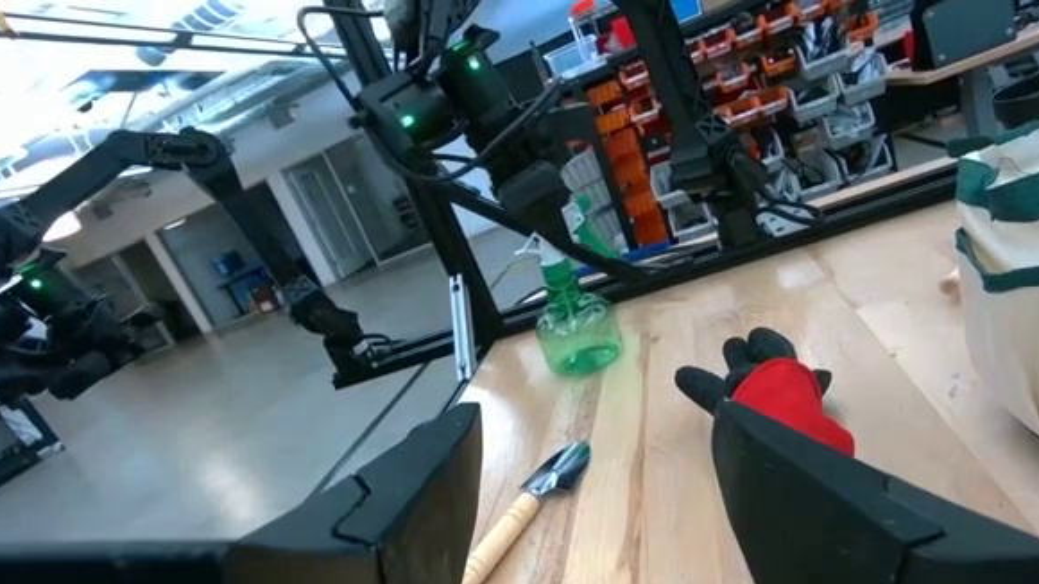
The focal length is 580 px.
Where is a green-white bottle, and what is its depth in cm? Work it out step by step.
Pixel: (577, 330)
Opposite edges: (545, 307), (611, 307)
Size in the image = 611 - 545 = 66 px
Actual size ≈ 7.1 cm
Depth = focal length × actual size / size in the image = 580 × 7.1 / 66 = 62.4 cm
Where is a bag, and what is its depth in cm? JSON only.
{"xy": [1030, 240], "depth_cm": 25.3}
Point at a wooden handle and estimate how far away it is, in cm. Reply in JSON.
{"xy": [489, 552], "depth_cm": 38.1}
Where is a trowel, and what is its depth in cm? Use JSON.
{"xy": [558, 475], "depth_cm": 44.0}
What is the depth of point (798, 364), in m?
0.349
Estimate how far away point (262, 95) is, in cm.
481.8
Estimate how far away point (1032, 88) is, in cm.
59.1
